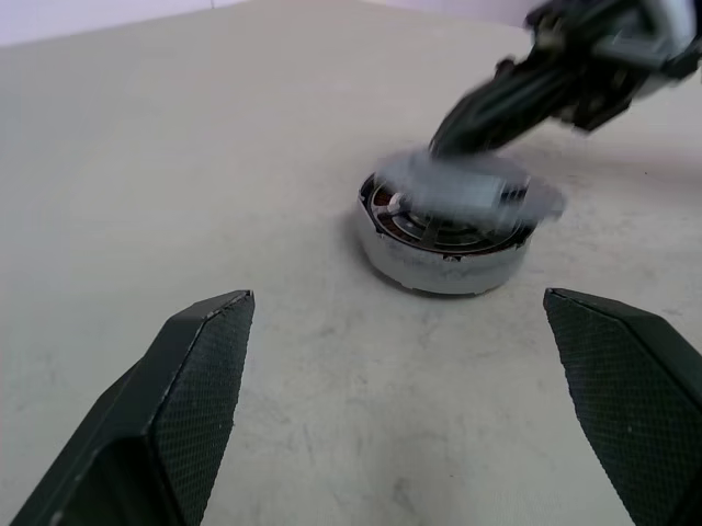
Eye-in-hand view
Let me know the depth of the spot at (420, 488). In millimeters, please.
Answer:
146 millimeters
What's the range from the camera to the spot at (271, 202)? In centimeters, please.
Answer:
26.8 centimeters
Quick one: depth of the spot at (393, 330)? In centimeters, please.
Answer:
19.8 centimeters
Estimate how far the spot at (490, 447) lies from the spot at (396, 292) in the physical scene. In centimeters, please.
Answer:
8.4 centimeters
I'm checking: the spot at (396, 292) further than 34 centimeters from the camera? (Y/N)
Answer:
N
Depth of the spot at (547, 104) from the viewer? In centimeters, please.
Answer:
20.3 centimeters
